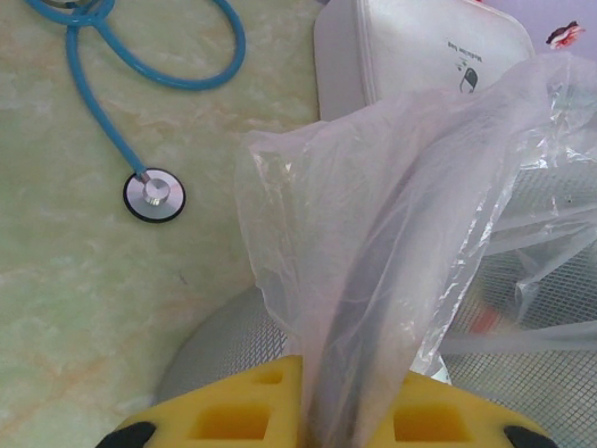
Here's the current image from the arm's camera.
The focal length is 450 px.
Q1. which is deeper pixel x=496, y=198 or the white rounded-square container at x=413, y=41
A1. the white rounded-square container at x=413, y=41

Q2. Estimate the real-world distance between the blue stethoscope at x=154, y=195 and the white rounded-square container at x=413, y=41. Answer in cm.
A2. 27.7 cm

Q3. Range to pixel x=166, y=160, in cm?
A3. 36.8 cm

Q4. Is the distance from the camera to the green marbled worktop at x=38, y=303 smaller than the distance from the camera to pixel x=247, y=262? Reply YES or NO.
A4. YES

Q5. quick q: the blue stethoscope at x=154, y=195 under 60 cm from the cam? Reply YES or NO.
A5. YES

